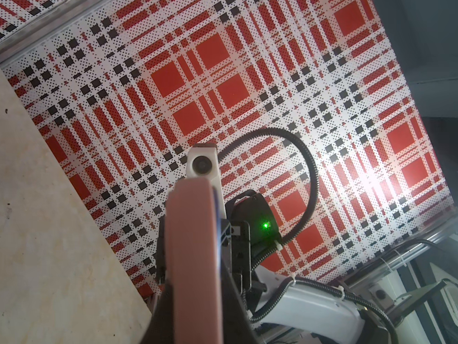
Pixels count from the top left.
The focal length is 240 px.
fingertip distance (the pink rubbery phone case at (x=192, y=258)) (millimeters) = 39
